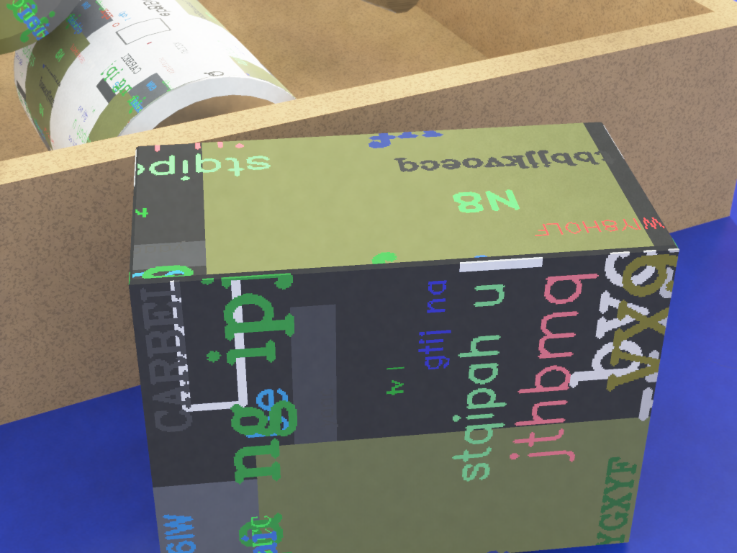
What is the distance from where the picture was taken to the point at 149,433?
0.920 feet

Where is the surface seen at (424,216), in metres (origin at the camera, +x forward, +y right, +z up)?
(0.280, 0.012, 0.013)

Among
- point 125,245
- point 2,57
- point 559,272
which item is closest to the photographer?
point 559,272

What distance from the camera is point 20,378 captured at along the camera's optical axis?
35.2 centimetres

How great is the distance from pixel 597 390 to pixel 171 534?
10.5 centimetres

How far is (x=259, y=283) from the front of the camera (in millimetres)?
262

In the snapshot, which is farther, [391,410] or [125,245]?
[125,245]

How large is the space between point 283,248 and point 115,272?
0.311 ft

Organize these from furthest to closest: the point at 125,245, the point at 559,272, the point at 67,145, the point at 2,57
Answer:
the point at 2,57
the point at 67,145
the point at 125,245
the point at 559,272

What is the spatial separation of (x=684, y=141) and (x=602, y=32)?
0.237ft

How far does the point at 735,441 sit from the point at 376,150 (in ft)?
0.44

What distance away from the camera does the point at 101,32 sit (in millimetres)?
402

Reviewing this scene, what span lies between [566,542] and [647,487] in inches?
1.33

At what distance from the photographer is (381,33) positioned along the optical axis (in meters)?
0.58

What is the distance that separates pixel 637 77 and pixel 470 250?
156mm

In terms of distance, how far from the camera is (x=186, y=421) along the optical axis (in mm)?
280

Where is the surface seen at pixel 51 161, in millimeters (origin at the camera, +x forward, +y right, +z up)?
(329, -82, 30)

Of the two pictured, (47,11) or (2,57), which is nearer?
(47,11)

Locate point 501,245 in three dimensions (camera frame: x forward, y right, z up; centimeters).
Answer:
(27.0, 2.8, 0.7)

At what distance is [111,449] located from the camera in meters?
0.35

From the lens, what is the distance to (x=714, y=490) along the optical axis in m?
0.34

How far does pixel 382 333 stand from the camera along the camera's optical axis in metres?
0.27
